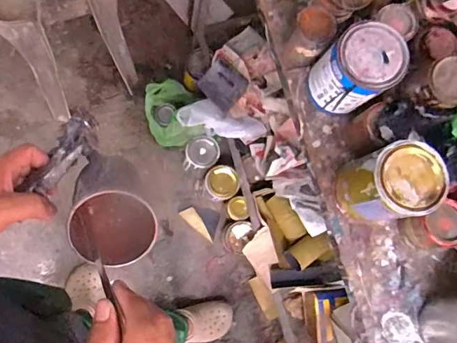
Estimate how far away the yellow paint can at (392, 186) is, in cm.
64.4
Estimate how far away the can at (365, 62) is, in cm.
67.0
